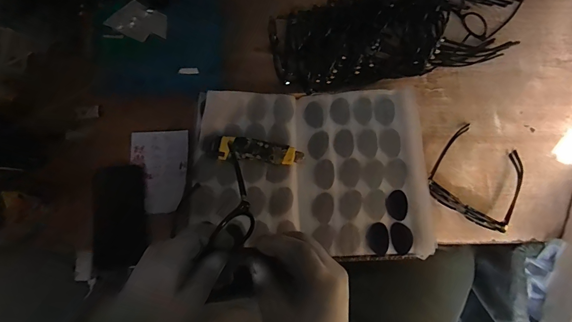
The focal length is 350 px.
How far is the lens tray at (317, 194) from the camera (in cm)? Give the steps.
Opposite edges: (191, 170), (425, 170)
Actual span across the view: about 38.1 cm
Span in the image = 425 - 191 = 234 px
Depth = focal length * actual span / span in the image = 350 * 38.1 / 234 = 57.0 cm
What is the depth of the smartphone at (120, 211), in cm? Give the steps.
Opposite edges: (119, 165), (120, 268)
Actual span across the view: about 18.0 cm
Span in the image = sqrt((120 - 119)^2 + (268 - 165)^2) = 103 px
Depth = focal length * actual span / span in the image = 350 * 18.0 / 103 = 61.2 cm
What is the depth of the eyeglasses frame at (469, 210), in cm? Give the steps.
Opposite edges: (439, 155), (517, 199)
Actual span across the view: about 15.8 cm
Span in the image = sqrt((517 - 439)^2 + (199 - 155)^2) = 90 px
Depth = focal length * actual span / span in the image = 350 * 15.8 / 90 = 61.4 cm
